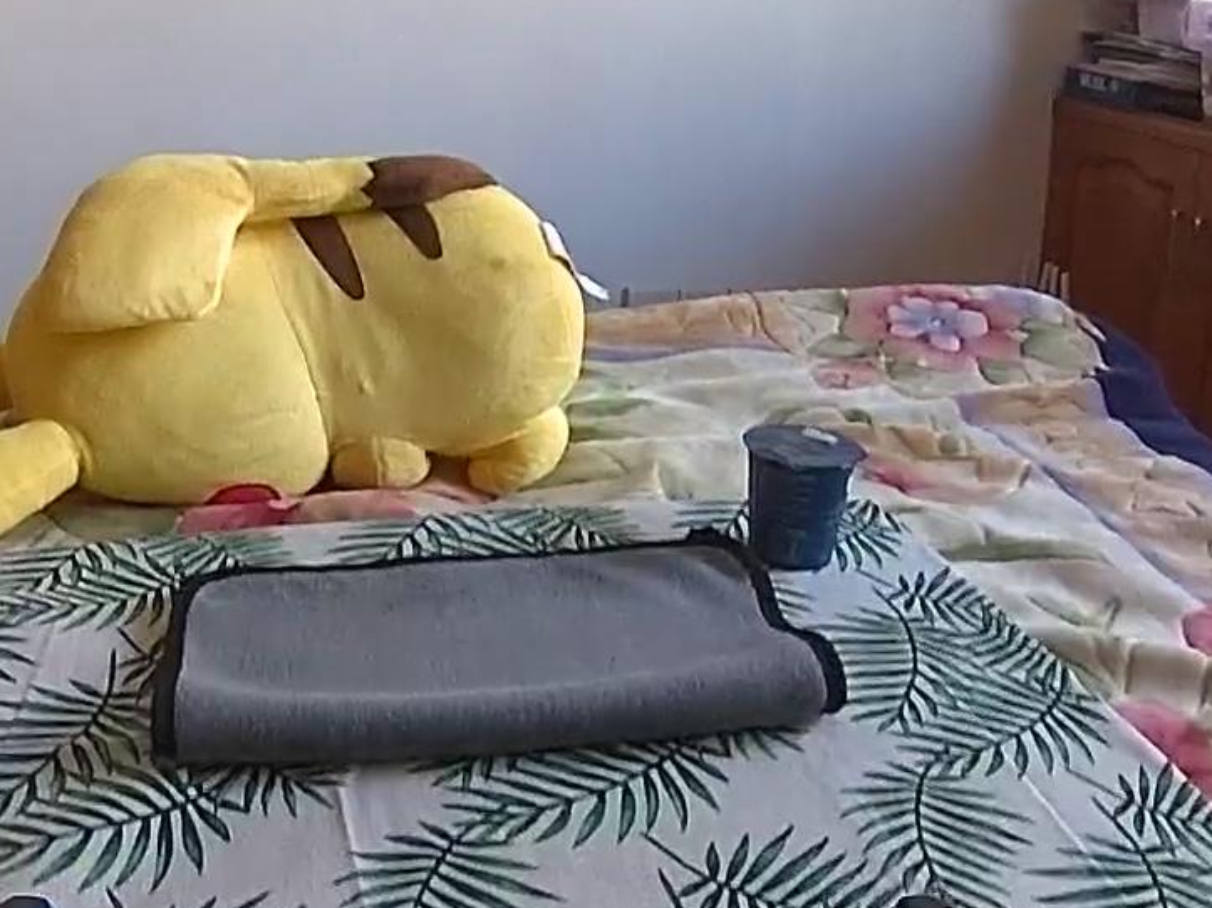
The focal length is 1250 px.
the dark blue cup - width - 5.5 cm.
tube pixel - Tube not visible.
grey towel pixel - (488,650)
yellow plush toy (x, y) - (304,345)
